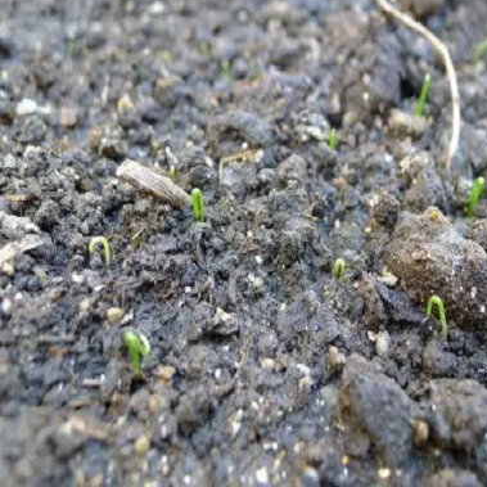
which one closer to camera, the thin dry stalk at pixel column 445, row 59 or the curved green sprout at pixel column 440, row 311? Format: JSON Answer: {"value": "curved green sprout"}
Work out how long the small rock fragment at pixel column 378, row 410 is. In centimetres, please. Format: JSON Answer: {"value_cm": 1.9}
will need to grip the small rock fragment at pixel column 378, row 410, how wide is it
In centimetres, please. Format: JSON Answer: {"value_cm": 1.1}
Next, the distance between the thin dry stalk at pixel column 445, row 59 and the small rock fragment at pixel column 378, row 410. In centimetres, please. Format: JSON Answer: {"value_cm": 9.9}
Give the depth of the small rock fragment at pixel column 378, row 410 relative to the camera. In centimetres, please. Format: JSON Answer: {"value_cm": 16.4}
